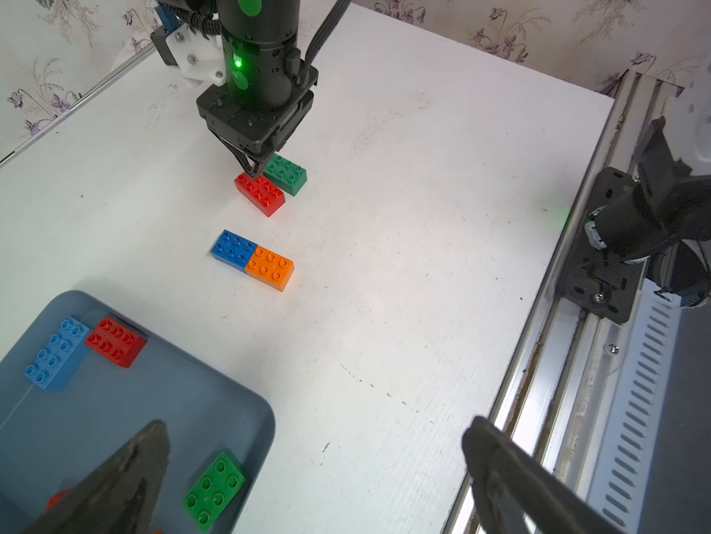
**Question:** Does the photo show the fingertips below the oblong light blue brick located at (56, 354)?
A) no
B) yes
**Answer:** B)

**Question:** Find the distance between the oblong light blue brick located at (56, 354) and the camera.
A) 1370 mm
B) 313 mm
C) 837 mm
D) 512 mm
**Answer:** B)

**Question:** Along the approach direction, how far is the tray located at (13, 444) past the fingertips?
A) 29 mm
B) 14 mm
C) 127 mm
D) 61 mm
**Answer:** C)

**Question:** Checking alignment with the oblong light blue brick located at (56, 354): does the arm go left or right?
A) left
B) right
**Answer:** A)

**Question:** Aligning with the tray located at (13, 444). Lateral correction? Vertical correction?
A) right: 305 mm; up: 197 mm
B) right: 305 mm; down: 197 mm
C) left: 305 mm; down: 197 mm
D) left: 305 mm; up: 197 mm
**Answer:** C)

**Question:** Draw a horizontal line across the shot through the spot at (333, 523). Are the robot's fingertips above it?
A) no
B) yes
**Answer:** B)

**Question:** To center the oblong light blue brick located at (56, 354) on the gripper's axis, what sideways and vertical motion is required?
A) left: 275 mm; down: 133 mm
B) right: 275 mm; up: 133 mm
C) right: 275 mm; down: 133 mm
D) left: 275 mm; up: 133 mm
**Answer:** A)

